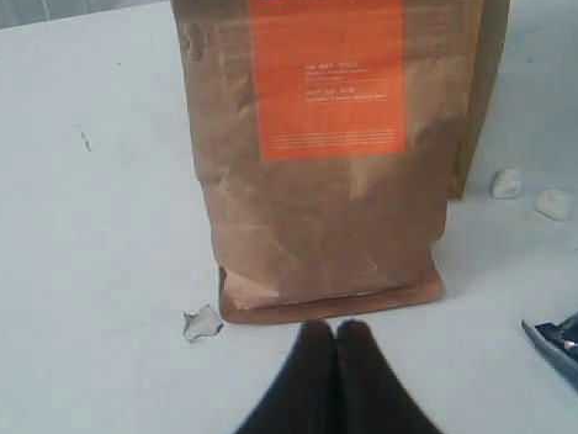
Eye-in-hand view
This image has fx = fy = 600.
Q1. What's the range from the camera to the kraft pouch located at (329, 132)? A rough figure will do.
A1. 26 cm.

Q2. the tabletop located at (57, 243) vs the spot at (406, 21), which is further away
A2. The tabletop located at (57, 243).

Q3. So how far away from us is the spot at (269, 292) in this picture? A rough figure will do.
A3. 31 cm.

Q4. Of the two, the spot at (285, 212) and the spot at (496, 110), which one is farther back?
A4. The spot at (496, 110).

